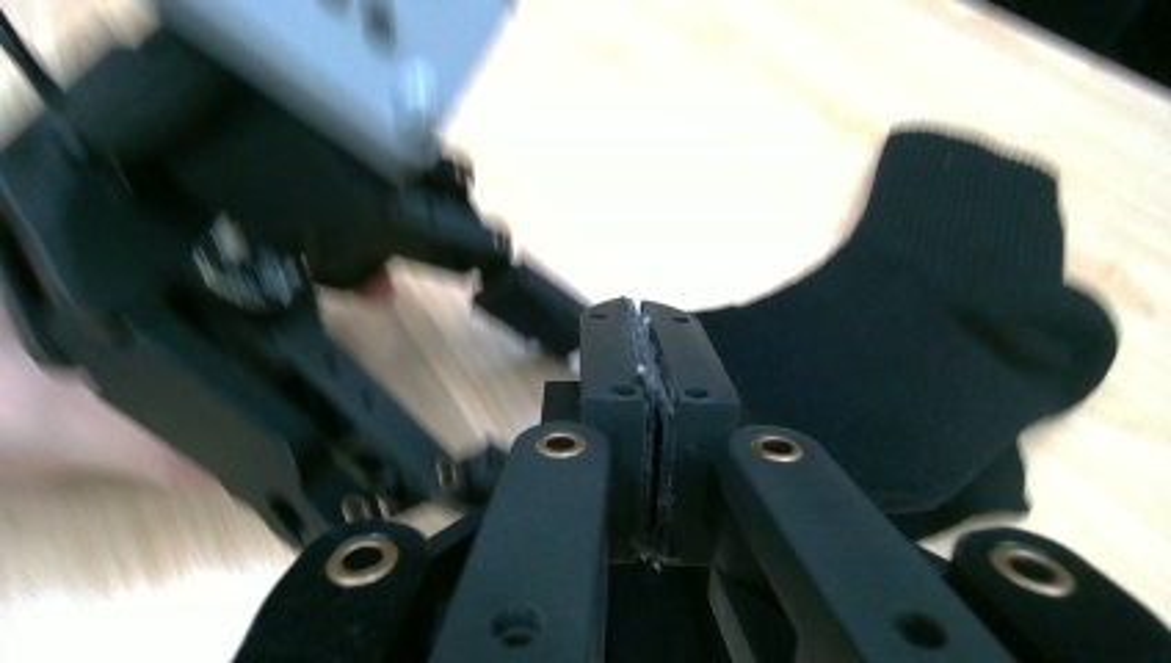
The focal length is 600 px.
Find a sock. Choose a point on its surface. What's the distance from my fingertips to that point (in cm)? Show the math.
Where the fingertips would meet: pixel (632, 366), depth ≈ 11.2 cm
Sock: pixel (923, 363), depth ≈ 21.1 cm
Forward = object depth − fingertip depth = 21.1 − 11.2 = 9.9 cm
Right of the fingertips ≈ 11.1 cm
Down from the fingertips ≈ 0.5 cm
Straight-line distance = √(forward² + right² + down²) = √(9.9² + 11.1² + 0.5²) = 14.9 cm
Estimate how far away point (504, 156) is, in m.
0.271
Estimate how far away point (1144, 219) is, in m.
0.269
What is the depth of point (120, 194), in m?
0.100
